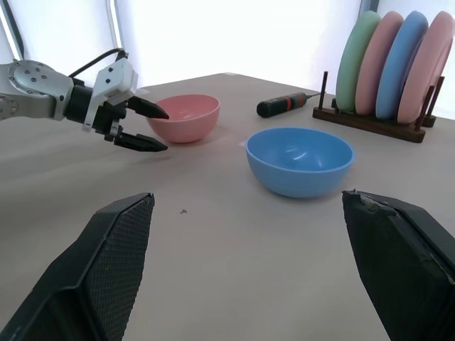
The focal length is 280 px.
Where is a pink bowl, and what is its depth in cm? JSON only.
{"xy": [188, 128], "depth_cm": 43.8}
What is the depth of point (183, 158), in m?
0.43
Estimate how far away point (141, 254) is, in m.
0.09
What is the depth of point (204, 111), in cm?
53.1
